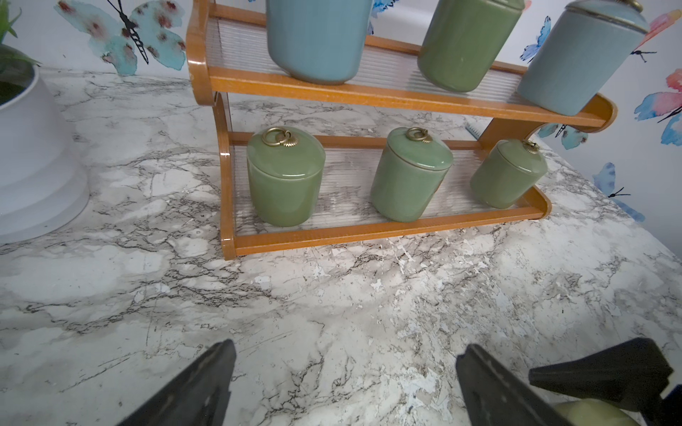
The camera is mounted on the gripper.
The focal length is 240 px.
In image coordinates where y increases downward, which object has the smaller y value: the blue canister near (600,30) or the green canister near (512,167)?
The blue canister.
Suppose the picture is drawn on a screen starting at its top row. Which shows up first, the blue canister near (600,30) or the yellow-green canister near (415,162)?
The blue canister.
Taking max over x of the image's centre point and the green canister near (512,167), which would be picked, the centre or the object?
The object.
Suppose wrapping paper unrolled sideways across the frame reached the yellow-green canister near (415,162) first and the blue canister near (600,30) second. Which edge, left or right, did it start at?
Left.
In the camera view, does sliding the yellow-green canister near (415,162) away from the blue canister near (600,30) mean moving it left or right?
Left.
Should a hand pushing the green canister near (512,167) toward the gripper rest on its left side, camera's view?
No.
